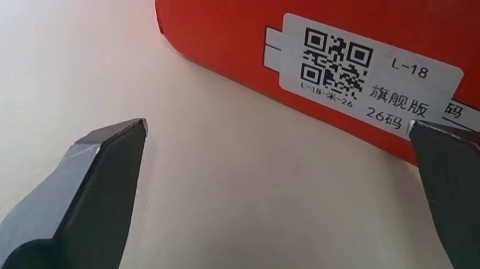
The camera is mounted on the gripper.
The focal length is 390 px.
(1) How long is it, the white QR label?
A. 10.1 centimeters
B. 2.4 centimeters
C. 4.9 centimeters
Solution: C
